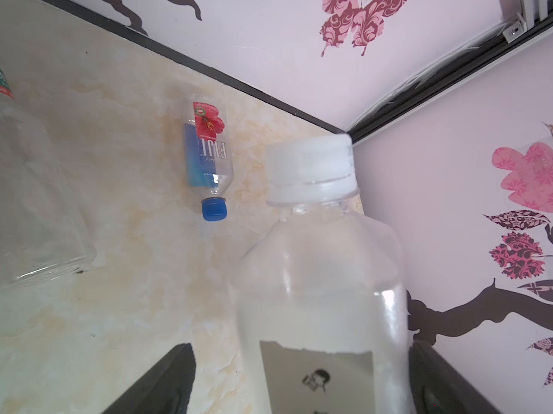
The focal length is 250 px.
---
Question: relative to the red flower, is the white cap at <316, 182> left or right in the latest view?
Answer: Right.

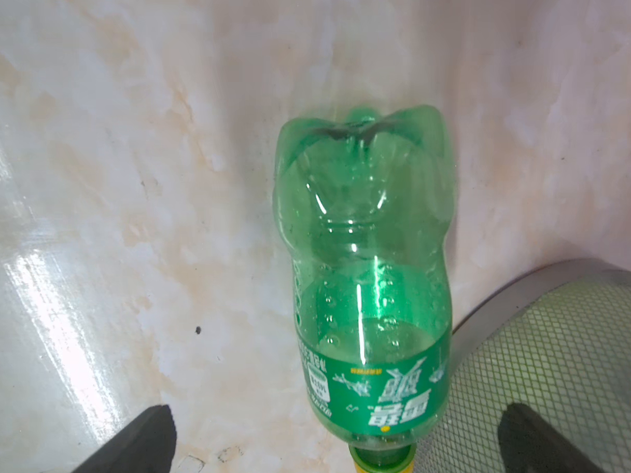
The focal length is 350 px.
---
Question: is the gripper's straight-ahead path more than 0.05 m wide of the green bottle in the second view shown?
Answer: No.

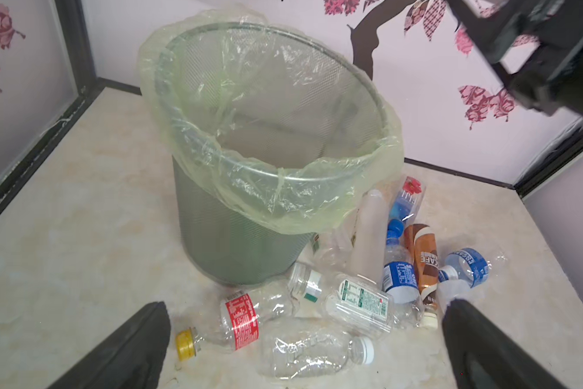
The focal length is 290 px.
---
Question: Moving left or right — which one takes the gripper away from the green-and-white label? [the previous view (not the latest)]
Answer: Left.

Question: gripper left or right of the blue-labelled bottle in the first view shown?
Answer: Right.

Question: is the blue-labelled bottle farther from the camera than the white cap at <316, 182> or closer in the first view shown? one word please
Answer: Farther.

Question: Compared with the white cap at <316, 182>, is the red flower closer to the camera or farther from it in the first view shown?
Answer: Farther.

